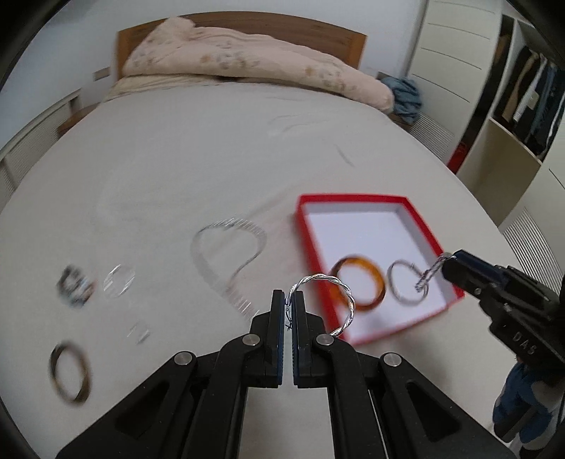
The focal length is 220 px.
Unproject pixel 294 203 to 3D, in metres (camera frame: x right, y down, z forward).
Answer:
(0.011, -0.059, 0.341)

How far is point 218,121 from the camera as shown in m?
0.527

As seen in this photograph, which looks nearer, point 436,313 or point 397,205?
point 436,313

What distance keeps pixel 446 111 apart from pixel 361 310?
1.654 m

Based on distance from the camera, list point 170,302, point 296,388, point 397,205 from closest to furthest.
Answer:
point 296,388
point 170,302
point 397,205

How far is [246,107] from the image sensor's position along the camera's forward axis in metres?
0.637

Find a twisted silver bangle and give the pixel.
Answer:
[344, 300]

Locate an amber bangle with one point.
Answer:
(374, 282)

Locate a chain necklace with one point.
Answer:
(226,254)

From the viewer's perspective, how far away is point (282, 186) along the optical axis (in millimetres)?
364

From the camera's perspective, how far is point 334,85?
3.159 ft

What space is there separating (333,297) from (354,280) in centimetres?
6.2

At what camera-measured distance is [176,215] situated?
285 millimetres

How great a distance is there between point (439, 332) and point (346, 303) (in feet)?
0.493

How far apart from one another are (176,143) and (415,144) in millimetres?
898

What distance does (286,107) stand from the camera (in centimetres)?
69.7

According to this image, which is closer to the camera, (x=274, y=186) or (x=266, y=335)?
(x=266, y=335)

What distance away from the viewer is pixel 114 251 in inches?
8.95

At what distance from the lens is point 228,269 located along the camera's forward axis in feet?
0.808

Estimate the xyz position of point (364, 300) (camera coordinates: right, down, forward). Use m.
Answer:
(0.094, 0.072, 0.244)

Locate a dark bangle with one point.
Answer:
[69,373]

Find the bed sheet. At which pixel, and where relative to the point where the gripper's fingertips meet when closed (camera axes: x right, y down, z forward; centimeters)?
(177, 159), offset (-22.2, -19.8, 24.7)
